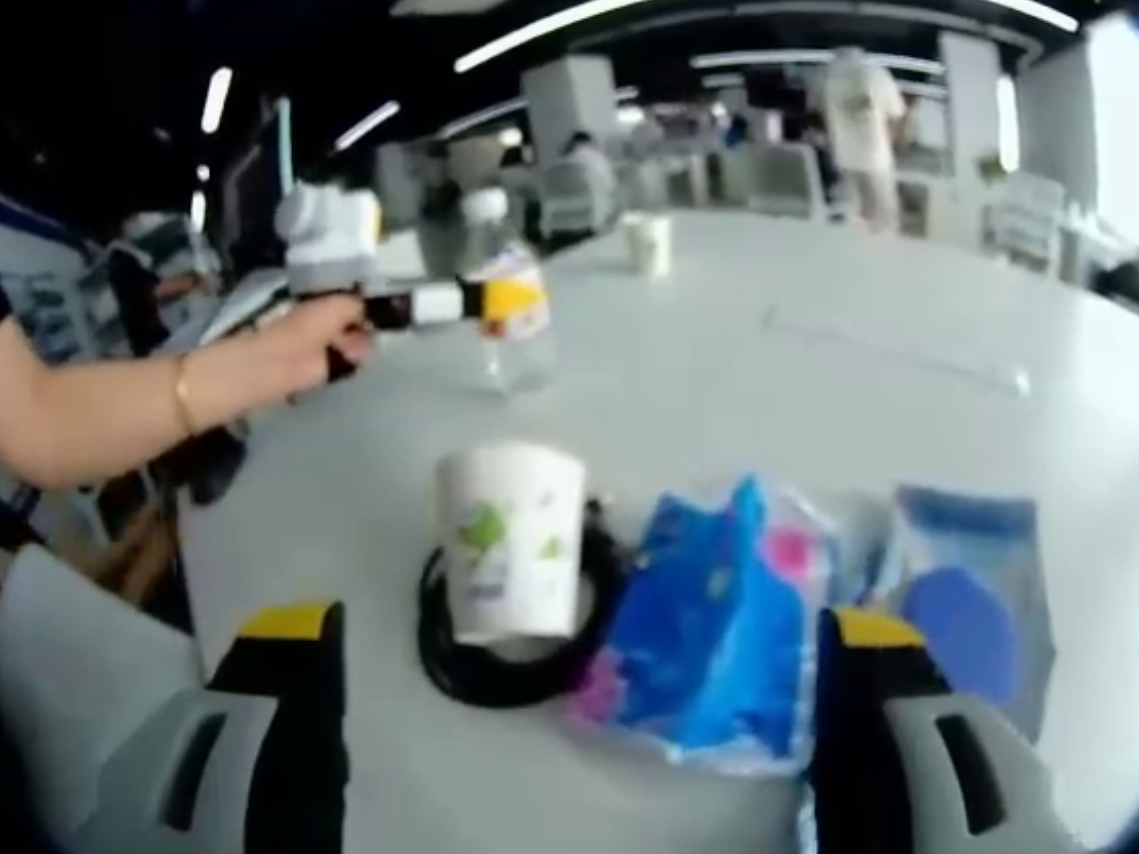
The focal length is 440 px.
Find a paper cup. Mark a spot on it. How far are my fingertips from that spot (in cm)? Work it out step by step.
Where the fingertips would meet: pixel (609, 597), depth: about 12.8 cm
Paper cup: pixel (509, 497), depth: about 18.0 cm
Forward = object depth - fingertip depth = 18.0 - 12.8 = 5.2 cm
Right of the fingertips: about -3.8 cm
Down from the fingertips: about -2.2 cm
Distance = sqrt(forward^2 + right^2 + down^2) = sqrt(5.2^2 + (-3.8)^2 + (-2.2)^2) = 6.8 cm
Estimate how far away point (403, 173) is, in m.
4.183
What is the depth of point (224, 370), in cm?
20.8
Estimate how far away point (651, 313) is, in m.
0.483
